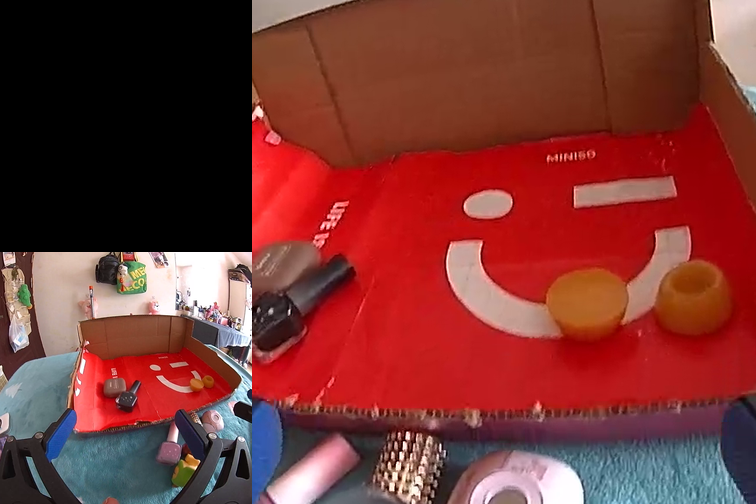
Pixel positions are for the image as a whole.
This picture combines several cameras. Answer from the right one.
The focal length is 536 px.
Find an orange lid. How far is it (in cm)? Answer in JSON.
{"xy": [587, 303], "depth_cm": 23.3}
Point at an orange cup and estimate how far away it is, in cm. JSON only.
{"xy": [689, 296], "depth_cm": 22.2}
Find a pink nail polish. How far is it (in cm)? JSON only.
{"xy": [301, 482], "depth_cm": 19.1}
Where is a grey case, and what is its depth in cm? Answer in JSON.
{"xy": [283, 265], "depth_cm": 30.6}
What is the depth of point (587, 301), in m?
0.234
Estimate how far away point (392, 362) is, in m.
0.250
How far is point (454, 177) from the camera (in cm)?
38.1
